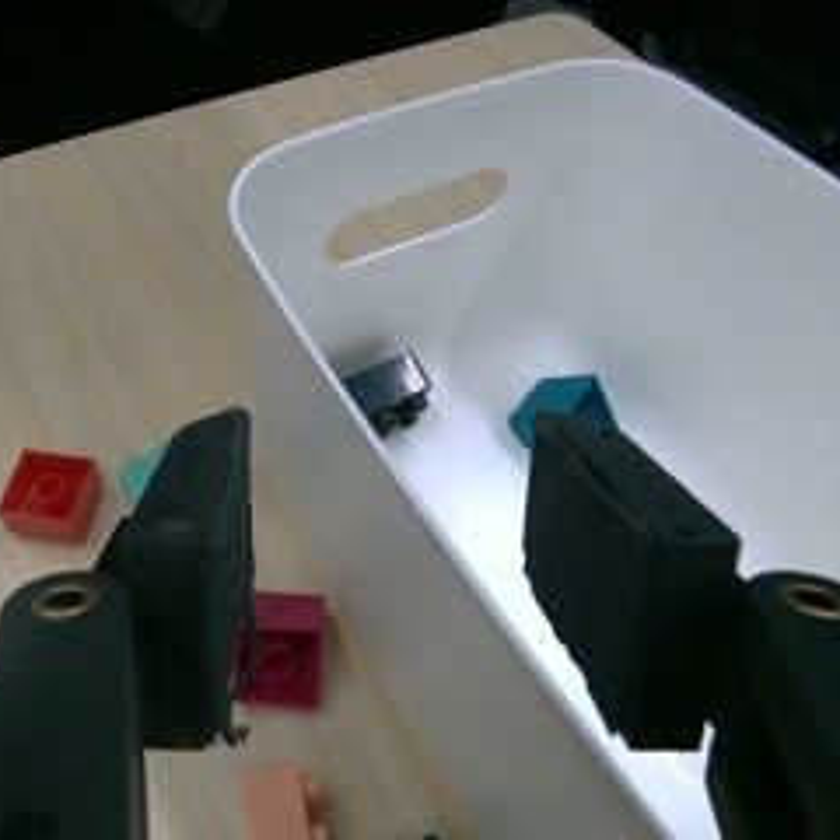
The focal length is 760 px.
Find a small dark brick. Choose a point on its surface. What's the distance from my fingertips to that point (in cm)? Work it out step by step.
Where the fingertips would meet: pixel (384, 463), depth ~ 11.2 cm
Small dark brick: pixel (390, 386), depth ~ 33.0 cm
Ahead = object depth - fingertip depth = 33.0 - 11.2 = 21.8 cm
Right of the fingertips ~ 2.0 cm
Down from the fingertips ~ -2.0 cm
Distance = sqrt(ahead**2 + right**2 + down**2) = sqrt(21.8**2 + 2.0**2 + (-2.0)**2) = 22.0 cm
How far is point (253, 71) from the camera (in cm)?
105.9
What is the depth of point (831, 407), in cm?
26.7
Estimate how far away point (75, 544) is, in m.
0.319
